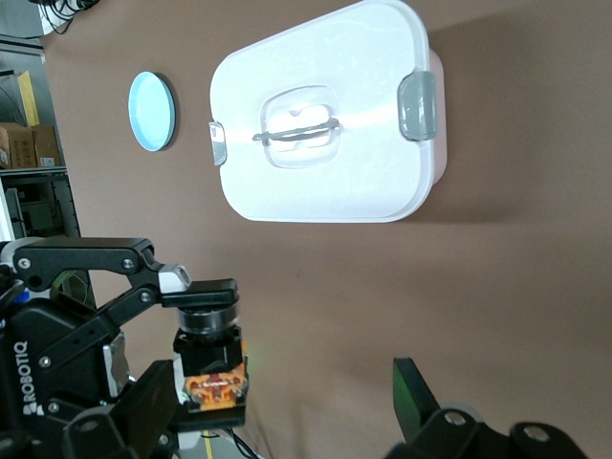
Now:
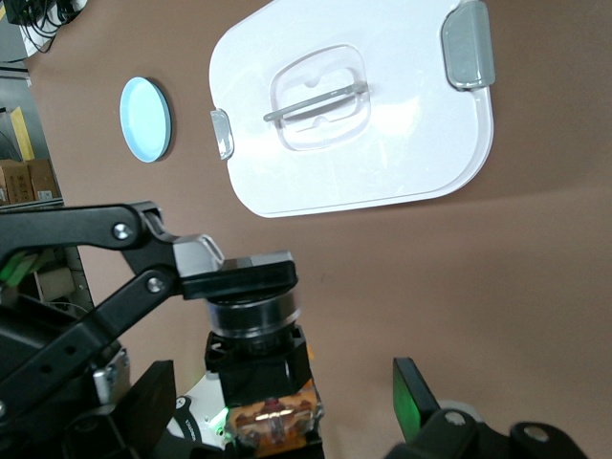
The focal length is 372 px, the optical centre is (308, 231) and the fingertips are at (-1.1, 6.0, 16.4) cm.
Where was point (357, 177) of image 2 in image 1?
[325, 197]
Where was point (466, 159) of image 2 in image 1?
[409, 195]
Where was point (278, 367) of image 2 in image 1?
[219, 354]
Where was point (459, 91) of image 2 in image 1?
[408, 140]
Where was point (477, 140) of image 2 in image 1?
[419, 181]
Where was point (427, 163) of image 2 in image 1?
[380, 194]
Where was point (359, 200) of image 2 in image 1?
[325, 216]
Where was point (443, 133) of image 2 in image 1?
[394, 171]
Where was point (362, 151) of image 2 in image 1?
[331, 176]
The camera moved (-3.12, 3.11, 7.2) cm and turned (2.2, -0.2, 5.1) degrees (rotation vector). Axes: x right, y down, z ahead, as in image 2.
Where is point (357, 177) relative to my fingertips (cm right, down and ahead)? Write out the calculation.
In image 1: (325, 197)
Lens distortion: small
Corrected for the turn = (325, 197) rotated by (-2.2, 0.2, -5.1) degrees = (324, 210)
Shift in x = 324 - 357 = -33 px
Pixels from centre = 324 - 308 = 16 px
Depth = (focal length * move right - pixels from centre * move ahead) / shift = (372 * (-3.12) - 16 * 7.2) / (-33) = (-1160.64 - 115.2) / (-33) = -1275.84 / (-33) = 38.7 cm
Right of the camera = (x - centre x) * depth / focal length = (357 - 308) * 38.7 / 372 = 5.1 cm
Down from the camera = (y - centre y) * depth / focal length = (177 - 231) * 38.7 / 372 = -5.6 cm
From the fingertips = (right, down, depth) - fingertips = (5.1, -5.6, 38.7) - (-1.1, 6.0, 16.4) = (6.2, -11.6, 22.3) cm
Is that point where the fingertips would close? no
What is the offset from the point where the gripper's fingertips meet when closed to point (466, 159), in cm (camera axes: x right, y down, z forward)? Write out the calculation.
In image 1: (409, 195)
Lens distortion: small
Corrected for the turn = (409, 195) rotated by (-2.2, 0.2, -5.1) degrees = (407, 200)
Shift in x = 407 - 466 = -59 px
Pixels from centre = 407 - 308 = 99 px
Depth = (focal length * move right - pixels from centre * move ahead) / shift = (372 * (-3.12) - 99 * 7.2) / (-59) = (-1160.64 - 712.8) / (-59) = -1873.44 / (-59) = 31.8 cm
Right of the camera ≈ 13.6 cm
Down from the camera ≈ -6.2 cm
From the fingertips = (right, down, depth) - fingertips = (13.6, -6.2, 31.8) - (-1.1, 6.0, 16.4) = (14.7, -12.2, 15.4) cm
Is that point where the fingertips would close? no
